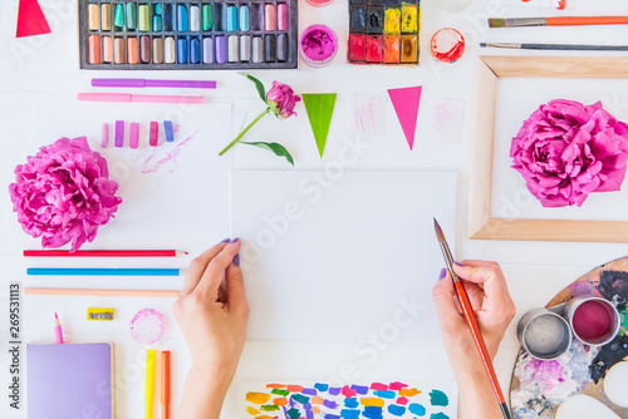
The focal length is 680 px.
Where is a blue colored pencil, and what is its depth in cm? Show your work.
Position in the image: (103, 271)
Opposite edges: (27, 270), (180, 272)
Size in pixels = √((180 - 27)² + (272 - 270)²) = 153 px
True size ≈ 16.6 cm
Depth = focal length · true size / size in pixels = 680 · 16.6 / 153 = 73.8 cm
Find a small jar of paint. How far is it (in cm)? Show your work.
Position in the image: (593, 319)
Opposite edges: (568, 302), (616, 335)
Size in pixels = √((616 - 568)² + (335 - 302)²) = 58 px
True size ≈ 6.1 cm
Depth = focal length · true size / size in pixels = 680 · 6.1 / 58 = 71.5 cm
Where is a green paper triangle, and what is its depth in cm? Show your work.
Position in the image: (319, 116)
Opposite edges: (318, 93), (322, 157)
Size in pixels = √((322 - 318)² + (157 - 93)²) = 64 px
True size ≈ 6.9 cm
Depth = focal length · true size / size in pixels = 680 · 6.9 / 64 = 73.3 cm
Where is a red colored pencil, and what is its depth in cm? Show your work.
Position in the image: (104, 254)
Opposite edges: (24, 254), (186, 252)
Size in pixels = √((186 - 24)² + (254 - 252)²) = 162 px
True size ≈ 17.5 cm
Depth = focal length · true size / size in pixels = 680 · 17.5 / 162 = 73.5 cm
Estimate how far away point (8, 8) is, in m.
0.731
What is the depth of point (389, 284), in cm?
72.7
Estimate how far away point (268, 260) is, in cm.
73.0
